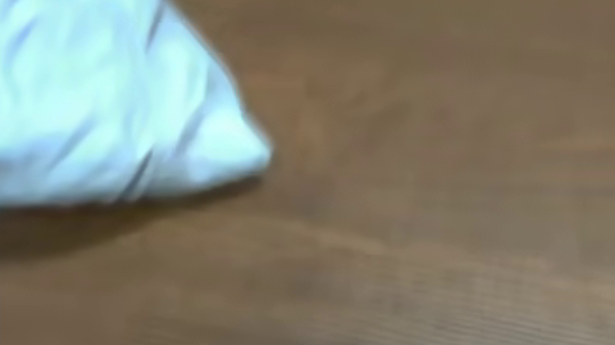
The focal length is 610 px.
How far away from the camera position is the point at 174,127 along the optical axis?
0.328 m

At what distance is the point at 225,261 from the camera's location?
329mm

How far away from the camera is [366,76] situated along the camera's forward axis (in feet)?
1.436

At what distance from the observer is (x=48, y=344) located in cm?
29.9

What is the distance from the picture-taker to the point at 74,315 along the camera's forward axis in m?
0.309

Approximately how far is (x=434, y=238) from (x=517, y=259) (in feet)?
0.157

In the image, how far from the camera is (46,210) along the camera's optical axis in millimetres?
355

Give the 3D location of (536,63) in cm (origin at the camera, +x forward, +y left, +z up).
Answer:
(45.2, -17.5, 8.5)

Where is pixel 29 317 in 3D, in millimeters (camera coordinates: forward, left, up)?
(309, 127, -68)

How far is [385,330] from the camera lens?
296 millimetres

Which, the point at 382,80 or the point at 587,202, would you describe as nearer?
the point at 587,202

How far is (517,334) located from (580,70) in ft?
0.808

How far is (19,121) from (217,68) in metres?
0.136

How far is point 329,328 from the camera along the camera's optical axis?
0.299m

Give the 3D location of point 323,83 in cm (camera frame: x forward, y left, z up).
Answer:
(43.2, -1.3, 6.1)

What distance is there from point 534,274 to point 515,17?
0.858 feet

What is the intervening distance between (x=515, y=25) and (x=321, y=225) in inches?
10.41

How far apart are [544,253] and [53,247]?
0.259 m

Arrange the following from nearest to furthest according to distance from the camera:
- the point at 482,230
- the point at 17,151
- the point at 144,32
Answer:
the point at 17,151
the point at 482,230
the point at 144,32

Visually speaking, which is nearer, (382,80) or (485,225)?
(485,225)

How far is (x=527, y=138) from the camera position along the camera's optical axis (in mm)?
394

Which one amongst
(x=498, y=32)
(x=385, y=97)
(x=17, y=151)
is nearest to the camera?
(x=17, y=151)

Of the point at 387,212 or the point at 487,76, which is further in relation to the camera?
the point at 487,76
